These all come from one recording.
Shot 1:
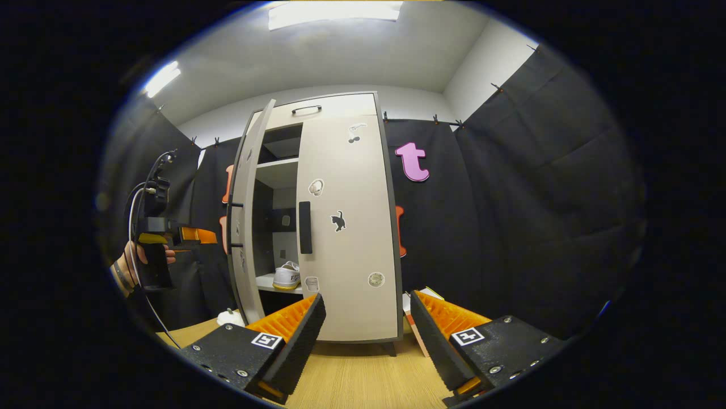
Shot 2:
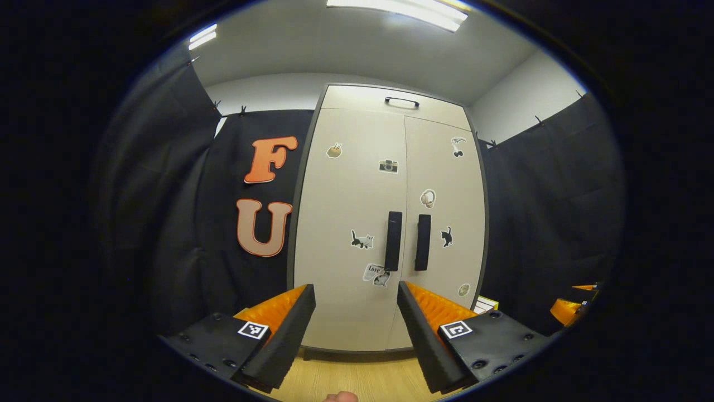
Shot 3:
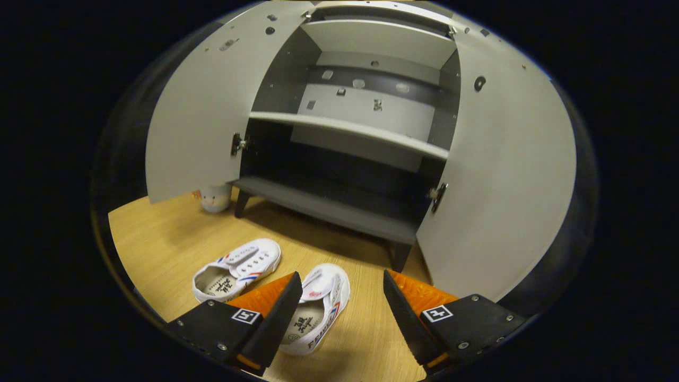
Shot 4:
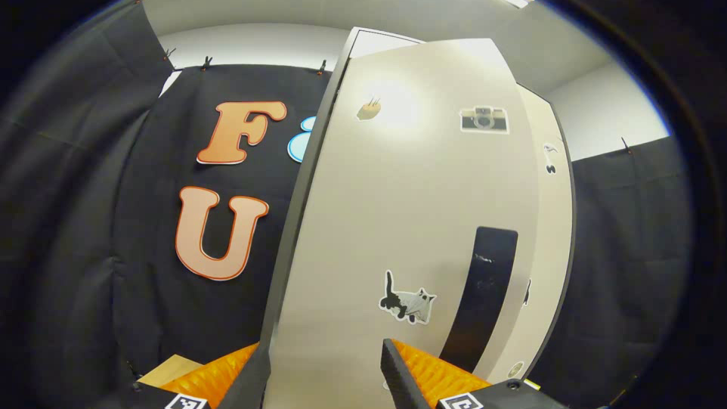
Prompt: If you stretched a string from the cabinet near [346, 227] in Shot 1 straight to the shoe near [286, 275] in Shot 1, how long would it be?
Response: The distance is about 25.2 centimeters.

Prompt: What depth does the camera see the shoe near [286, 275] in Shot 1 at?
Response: Approximately 47.5 centimeters.

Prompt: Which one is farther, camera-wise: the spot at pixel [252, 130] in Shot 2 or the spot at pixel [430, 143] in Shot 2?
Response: The farther one is the spot at pixel [252, 130] in Shot 2.

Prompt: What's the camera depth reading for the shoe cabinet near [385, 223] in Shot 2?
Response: I'd say 40.0 centimeters.

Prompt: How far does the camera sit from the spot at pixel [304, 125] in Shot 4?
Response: 78.4 centimeters from the camera.

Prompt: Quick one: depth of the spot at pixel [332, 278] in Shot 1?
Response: It's 44.5 centimeters away.

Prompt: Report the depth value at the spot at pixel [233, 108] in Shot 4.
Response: Close to 73.1 centimeters.

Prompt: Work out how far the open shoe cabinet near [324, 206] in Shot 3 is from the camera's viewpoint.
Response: Depth: 37.0 centimeters.

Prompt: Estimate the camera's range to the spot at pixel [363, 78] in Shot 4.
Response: Looks like 34.9 centimeters.

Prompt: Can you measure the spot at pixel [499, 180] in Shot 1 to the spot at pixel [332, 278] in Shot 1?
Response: About 94.4 centimeters.

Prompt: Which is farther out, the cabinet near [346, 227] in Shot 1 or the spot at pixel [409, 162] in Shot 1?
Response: I think the spot at pixel [409, 162] in Shot 1.

